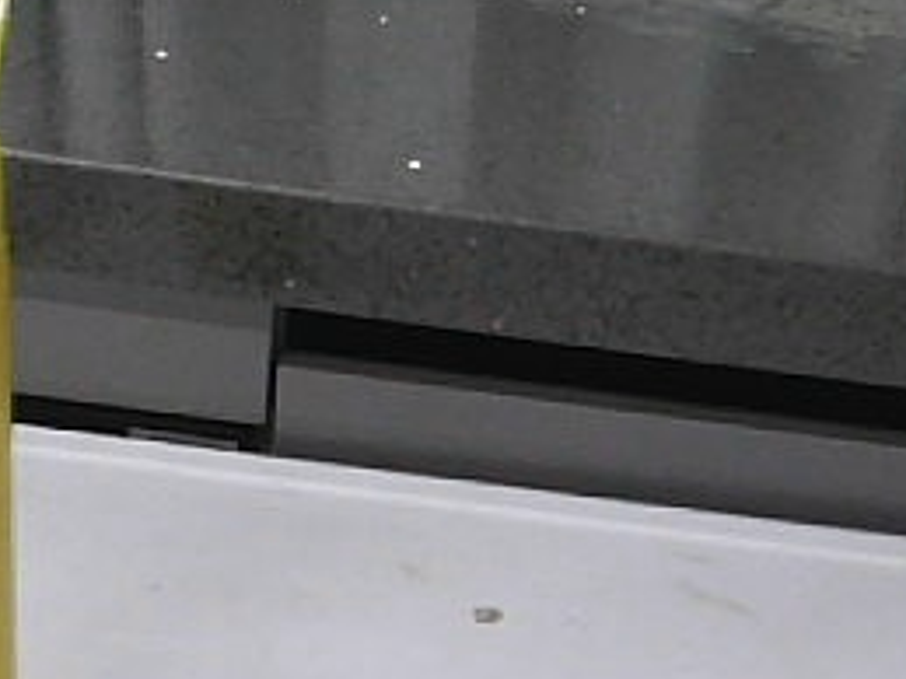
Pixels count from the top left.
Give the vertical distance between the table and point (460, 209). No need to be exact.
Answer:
4 in.
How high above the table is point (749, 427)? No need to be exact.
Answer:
1 in.
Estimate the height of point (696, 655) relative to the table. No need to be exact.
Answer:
0 in.
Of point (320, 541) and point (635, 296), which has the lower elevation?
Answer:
Point (320, 541).
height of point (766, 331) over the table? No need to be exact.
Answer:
3 in.
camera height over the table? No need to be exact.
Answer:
10 in.
